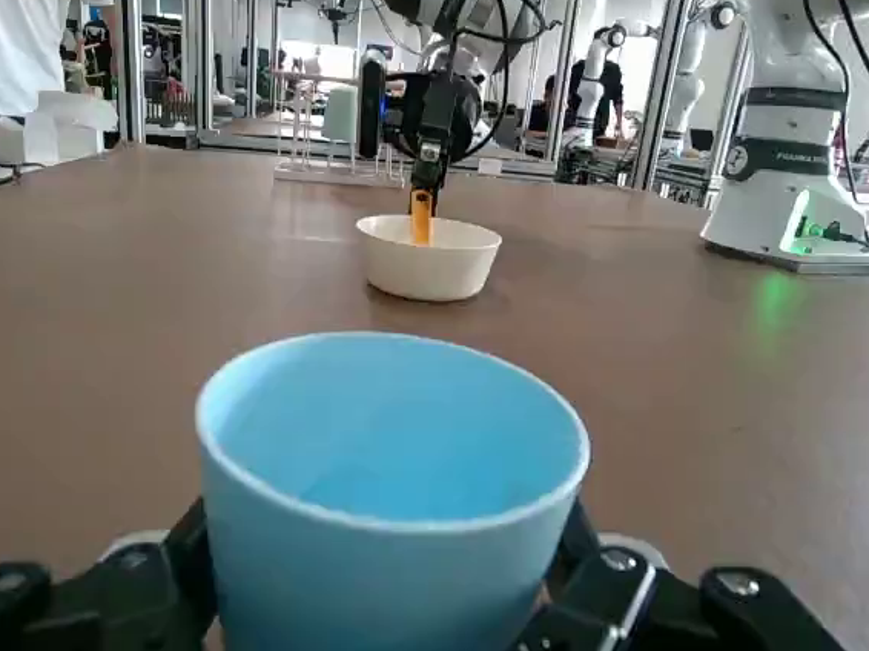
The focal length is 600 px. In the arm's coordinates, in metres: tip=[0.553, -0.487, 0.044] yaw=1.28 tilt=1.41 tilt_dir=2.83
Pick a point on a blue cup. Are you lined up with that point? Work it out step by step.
Blue cup: pixel (392, 476)
Spot straight below the gripper: (399, 485)
Error right in the image ~ -0.002 m
Error up in the image ~ 0.002 m
Image right, in the arm's axes = (cos(yaw), sin(yaw)) = (cos(1.28), sin(1.28)) = (0.287, 0.958)
Image up, in the arm's axes = (-sin(yaw), cos(yaw)) = (-0.958, 0.287)
Move = error right * image right + error up * image up = -0.002 * (0.287, 0.958) + 0.002 * (-0.958, 0.287) = (-0.002, -0.001) m
New position = tip + move = (0.553, -0.487) + (-0.002, -0.001) = (0.551, -0.488) m
Distance to move = sqrt((-0.002)**2 + (-0.001)**2) = 0.002 m
Lined up (within 0.02 m)? 0.002 < 0.02, so yes
